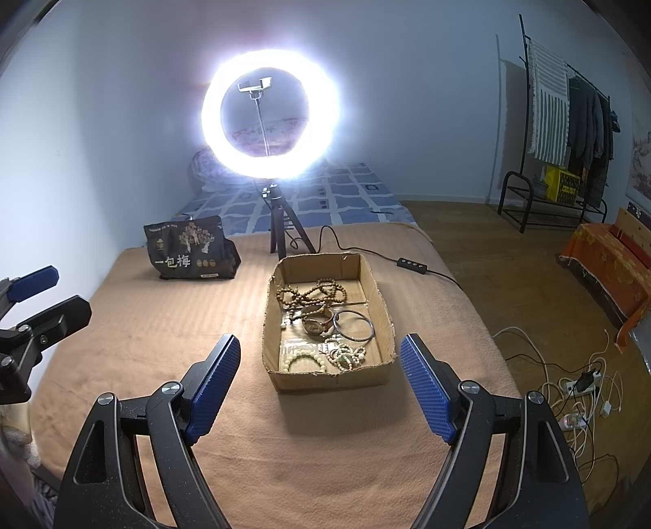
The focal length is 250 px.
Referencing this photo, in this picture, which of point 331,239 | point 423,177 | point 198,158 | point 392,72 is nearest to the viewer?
point 331,239

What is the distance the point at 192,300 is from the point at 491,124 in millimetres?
2198

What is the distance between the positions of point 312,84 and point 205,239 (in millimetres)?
384

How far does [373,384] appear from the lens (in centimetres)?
31.3

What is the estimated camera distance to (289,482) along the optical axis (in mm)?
213

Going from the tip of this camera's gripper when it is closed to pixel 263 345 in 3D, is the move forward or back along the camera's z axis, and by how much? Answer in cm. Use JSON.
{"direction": "forward", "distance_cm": 18.5}

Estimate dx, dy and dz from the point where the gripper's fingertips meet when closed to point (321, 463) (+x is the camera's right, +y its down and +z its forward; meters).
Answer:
(0.001, 0.192, 0.104)

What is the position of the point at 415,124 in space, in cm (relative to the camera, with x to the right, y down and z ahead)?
(67.3, -102.7, 145.1)

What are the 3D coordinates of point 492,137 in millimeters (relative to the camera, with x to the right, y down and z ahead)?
(1375, -1061, 1425)

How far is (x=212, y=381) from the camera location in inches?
3.13

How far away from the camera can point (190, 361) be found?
0.360 m

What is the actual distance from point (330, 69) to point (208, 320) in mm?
1630

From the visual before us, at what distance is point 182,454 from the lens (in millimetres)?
45

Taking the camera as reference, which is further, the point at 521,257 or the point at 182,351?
the point at 521,257

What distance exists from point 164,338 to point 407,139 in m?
1.796

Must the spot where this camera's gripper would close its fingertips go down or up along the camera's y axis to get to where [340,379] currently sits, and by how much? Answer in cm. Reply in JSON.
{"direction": "down", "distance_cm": 9.7}

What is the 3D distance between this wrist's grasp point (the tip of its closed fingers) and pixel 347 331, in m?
0.281

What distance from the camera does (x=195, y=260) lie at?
0.529 meters

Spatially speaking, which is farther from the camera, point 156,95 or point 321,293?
point 156,95

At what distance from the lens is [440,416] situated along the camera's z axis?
2.69 inches

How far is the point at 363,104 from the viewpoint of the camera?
1.386 m

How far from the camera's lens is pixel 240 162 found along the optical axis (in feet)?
1.473

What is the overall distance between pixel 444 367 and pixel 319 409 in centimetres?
26.1

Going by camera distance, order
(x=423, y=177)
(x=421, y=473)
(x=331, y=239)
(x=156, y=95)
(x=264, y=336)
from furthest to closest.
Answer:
(x=423, y=177) → (x=156, y=95) → (x=331, y=239) → (x=264, y=336) → (x=421, y=473)

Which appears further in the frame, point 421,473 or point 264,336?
point 264,336

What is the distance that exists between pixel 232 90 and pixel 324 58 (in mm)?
1326

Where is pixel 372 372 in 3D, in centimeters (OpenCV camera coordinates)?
(6.5, 12.4, 28.6)
